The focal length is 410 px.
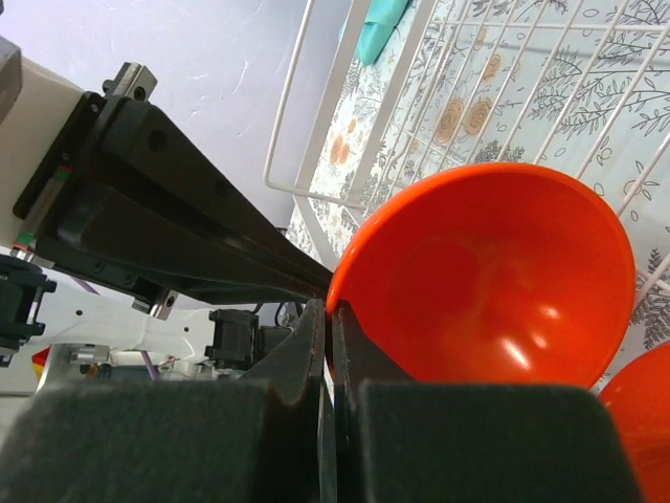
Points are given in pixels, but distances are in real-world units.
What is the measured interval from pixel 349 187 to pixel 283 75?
11.62 inches

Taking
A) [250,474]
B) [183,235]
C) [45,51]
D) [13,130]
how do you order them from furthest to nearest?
[45,51] > [183,235] > [13,130] > [250,474]

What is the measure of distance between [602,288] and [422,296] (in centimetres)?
6.8

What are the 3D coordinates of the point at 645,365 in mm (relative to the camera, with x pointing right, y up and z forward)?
(137, -48, 179)

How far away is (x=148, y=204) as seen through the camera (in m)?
0.150

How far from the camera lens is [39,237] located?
0.418 feet

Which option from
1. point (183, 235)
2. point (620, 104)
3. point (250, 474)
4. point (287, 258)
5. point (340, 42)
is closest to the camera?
point (250, 474)

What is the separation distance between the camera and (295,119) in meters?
0.744

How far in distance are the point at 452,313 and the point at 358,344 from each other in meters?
0.094

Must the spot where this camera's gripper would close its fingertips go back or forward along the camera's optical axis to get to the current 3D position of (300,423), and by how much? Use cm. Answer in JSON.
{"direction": "back", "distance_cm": 10.3}

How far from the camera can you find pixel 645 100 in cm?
20.6

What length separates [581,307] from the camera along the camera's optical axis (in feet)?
0.532

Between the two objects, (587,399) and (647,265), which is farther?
(647,265)

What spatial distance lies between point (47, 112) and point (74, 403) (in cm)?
13.4

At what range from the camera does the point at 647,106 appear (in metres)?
0.205

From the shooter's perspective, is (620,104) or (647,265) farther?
(620,104)

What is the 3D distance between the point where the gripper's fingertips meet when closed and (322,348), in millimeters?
50

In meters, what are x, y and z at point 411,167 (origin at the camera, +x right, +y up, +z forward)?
(0.076, 0.088, 0.408)

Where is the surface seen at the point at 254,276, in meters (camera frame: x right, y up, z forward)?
(-0.034, -0.008, 0.173)

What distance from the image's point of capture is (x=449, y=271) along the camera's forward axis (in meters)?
0.174

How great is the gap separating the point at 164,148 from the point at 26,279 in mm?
377

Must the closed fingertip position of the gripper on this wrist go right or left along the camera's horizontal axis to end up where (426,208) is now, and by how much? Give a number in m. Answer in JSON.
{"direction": "right", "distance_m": 0.034}

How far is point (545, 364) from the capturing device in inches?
6.71

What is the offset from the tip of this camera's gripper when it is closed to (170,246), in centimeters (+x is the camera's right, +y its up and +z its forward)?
(-6.0, 2.3, 0.3)

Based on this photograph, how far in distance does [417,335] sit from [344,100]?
521mm

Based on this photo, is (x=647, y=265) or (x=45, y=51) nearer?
(x=647, y=265)

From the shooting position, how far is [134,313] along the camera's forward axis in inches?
18.87
